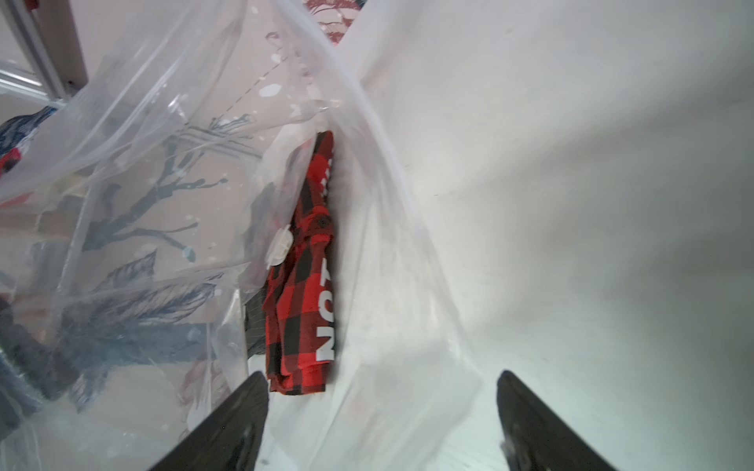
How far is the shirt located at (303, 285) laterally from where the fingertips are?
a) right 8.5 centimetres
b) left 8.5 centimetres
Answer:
b
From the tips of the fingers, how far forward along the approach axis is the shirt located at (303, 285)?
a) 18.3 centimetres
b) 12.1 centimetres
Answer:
a
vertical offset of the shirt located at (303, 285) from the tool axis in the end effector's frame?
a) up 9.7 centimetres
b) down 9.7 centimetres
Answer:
b
